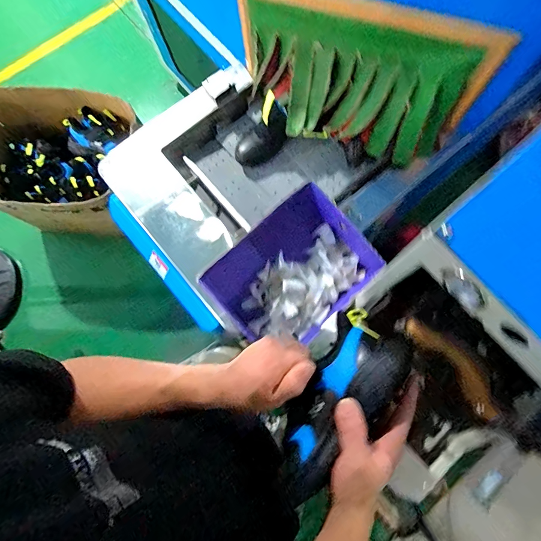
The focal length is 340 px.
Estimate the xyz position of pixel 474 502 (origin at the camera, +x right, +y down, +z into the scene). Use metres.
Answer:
(0.704, 0.802, 1.124)

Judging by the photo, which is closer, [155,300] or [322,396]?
[322,396]

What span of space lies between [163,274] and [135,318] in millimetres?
874

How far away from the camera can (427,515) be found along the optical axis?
121.5cm

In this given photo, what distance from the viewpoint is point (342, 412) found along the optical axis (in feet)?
1.22

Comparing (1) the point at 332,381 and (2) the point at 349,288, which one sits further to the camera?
(2) the point at 349,288

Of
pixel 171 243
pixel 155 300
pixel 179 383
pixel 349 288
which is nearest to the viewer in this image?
pixel 179 383

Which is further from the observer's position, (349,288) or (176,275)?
(176,275)

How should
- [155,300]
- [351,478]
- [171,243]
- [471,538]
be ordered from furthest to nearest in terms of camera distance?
[155,300]
[471,538]
[171,243]
[351,478]

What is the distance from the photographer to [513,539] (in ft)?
3.06

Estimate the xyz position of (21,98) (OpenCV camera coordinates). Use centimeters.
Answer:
(-90.7, -63.0, 131.9)

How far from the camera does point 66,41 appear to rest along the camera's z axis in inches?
79.94

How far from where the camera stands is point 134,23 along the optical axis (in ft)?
6.66

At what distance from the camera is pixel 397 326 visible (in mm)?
579

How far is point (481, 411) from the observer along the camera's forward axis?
53.9cm

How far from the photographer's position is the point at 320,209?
762mm

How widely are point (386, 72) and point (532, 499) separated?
1.29m

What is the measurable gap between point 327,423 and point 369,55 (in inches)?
30.73

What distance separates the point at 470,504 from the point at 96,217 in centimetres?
176.5

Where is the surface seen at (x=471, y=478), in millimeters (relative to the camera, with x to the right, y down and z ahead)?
(746, 769, 1206)

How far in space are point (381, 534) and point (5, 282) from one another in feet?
6.31

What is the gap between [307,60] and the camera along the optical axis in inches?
31.29

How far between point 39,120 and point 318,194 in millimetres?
1266
